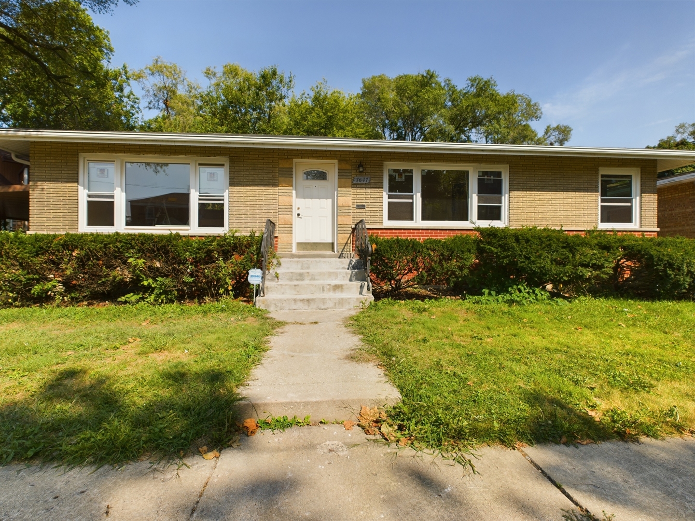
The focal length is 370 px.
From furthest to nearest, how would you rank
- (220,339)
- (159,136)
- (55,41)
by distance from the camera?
(55,41), (159,136), (220,339)

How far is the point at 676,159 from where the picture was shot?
966 cm

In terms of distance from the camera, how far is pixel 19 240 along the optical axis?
263 inches

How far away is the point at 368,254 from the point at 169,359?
4450 mm

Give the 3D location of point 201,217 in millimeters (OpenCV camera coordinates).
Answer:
(-3629, -1077, 9180)

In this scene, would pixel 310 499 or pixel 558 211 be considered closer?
pixel 310 499

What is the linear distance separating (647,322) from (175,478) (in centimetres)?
658

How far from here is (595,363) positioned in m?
3.86

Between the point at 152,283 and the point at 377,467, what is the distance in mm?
6114

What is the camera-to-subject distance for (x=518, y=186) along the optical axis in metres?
9.78

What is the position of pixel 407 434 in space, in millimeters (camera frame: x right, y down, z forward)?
(423, 1225, 2592)

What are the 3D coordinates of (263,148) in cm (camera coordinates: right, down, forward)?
(-207, -275, 905)

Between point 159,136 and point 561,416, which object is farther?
point 159,136

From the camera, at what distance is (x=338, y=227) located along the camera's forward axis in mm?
9328

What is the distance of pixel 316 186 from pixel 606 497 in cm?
850

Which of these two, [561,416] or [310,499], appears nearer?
[310,499]

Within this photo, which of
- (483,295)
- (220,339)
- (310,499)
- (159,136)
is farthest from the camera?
(159,136)

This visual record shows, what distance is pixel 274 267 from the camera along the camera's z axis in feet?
26.5

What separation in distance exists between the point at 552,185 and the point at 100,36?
22.0 m

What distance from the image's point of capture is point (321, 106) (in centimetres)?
2542

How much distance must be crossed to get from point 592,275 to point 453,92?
29.1 meters

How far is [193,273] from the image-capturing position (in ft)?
23.2

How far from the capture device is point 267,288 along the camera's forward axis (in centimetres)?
714
